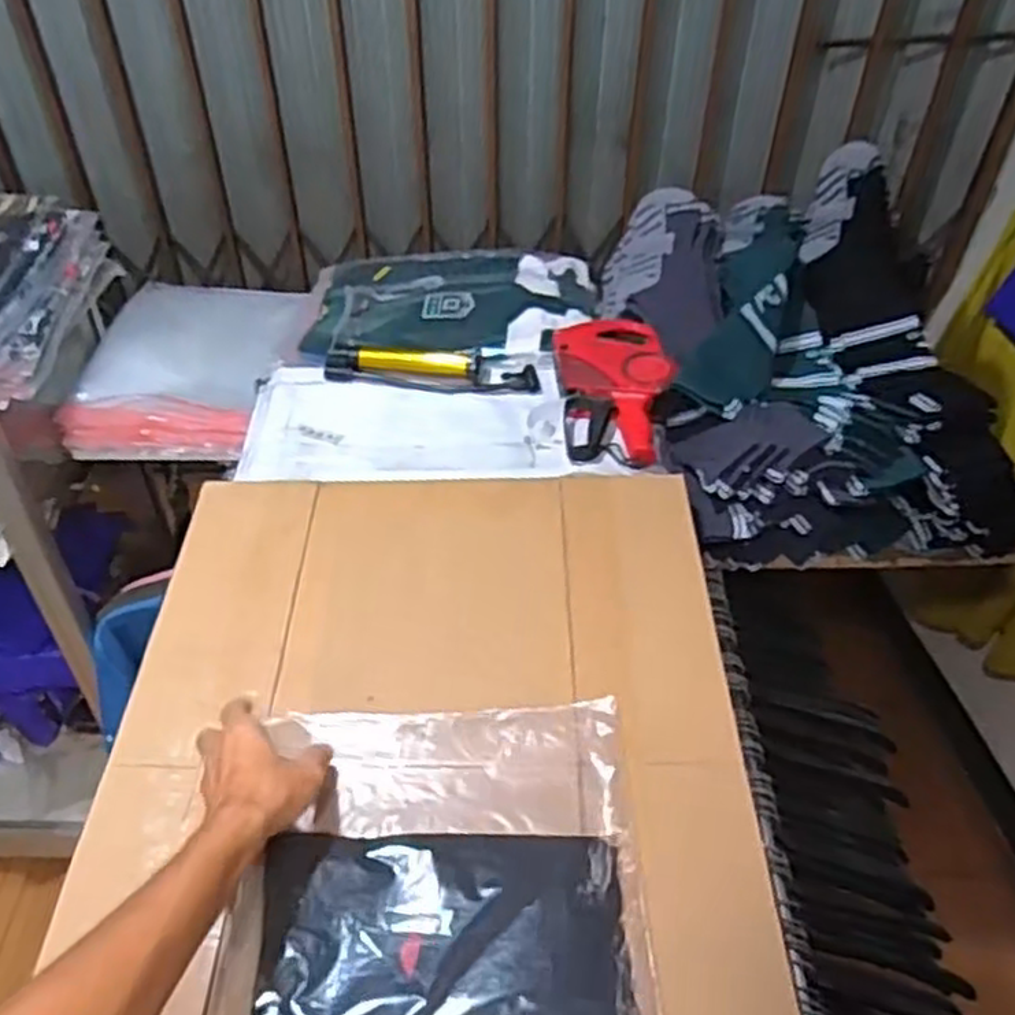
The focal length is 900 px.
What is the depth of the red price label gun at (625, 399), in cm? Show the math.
Edge pixels: (632, 319), (632, 467)
True span ≈ 16.5 cm
Span in pixels = 467 - 319 = 148 px
Distance from the camera = focal length * true span / span in pixels = 900 * 16.5 / 148 = 100.3 cm
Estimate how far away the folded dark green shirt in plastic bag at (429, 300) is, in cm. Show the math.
Edge pixels: (307, 327), (598, 300)
True span ≈ 38.4 cm
Span in pixels = sqrt((598 - 307)^2 + (327 - 300)^2) = 292 px
Distance from the camera = focal length * true span / span in pixels = 900 * 38.4 / 292 = 118.4 cm
